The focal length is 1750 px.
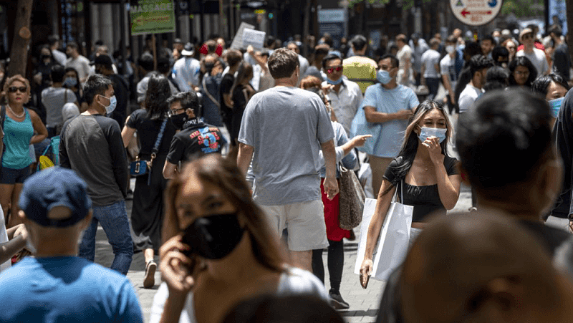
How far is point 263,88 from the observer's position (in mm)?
25892

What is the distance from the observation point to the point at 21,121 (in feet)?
55.7

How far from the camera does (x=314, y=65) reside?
2755 centimetres

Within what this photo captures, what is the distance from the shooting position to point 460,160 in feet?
13.9

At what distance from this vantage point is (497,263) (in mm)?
2729

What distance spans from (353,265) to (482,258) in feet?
43.0

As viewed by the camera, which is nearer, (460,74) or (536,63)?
(460,74)

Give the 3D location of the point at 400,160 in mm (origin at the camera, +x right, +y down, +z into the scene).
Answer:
(677, -4, 10415)

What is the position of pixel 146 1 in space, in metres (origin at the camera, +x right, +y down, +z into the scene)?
(-2.21, -2.53, 27.55)

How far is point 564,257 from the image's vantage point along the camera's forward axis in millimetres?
3999

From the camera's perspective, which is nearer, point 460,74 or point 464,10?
point 460,74

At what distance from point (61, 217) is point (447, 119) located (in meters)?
5.68

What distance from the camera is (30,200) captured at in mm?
5276

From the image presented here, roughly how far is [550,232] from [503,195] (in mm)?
208

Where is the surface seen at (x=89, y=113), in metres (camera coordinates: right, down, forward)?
(-1.54, -0.38, 13.65)

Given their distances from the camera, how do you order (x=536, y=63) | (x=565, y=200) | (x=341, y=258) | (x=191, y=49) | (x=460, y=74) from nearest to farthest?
(x=565, y=200) < (x=341, y=258) < (x=460, y=74) < (x=536, y=63) < (x=191, y=49)

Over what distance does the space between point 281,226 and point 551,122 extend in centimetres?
770

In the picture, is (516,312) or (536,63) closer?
(516,312)

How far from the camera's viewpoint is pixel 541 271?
2.75m

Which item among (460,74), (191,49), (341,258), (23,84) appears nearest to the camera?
(341,258)

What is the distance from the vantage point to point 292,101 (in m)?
11.9

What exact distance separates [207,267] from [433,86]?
38.2m

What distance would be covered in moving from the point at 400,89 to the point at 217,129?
3.33 meters
